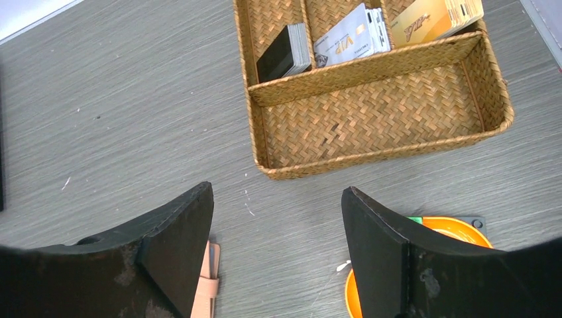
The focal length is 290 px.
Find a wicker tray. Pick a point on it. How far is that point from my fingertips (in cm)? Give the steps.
Where the fingertips would meet: at (276, 192), depth ≈ 14.9 cm
Wicker tray: at (410, 101), depth ≈ 33.9 cm
Ahead = object depth - fingertip depth = 33.9 - 14.9 = 19.0 cm
Right of the fingertips ≈ 15.5 cm
Down from the fingertips ≈ -8.7 cm
Distance = √(ahead² + right² + down²) = √(19.0² + 15.5² + (-8.7)²) = 26.0 cm
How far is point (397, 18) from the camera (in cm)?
33.4
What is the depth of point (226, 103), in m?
0.405
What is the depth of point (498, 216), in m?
0.297
